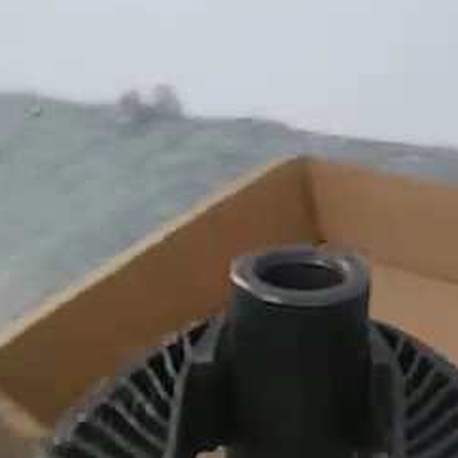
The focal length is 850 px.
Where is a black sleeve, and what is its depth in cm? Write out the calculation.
Position in the image: (294, 383)
Edge pixels: (222, 394), (371, 387)
Apparent size = √((371 − 222)² + (394 − 387)²) = 149 px
True size ≈ 2.0 cm
Depth = focal length × true size ÷ apparent size = 850 × 2.0 ÷ 149 = 11.4 cm
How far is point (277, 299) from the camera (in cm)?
10.9
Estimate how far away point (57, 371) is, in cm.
23.4
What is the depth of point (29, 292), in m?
0.319
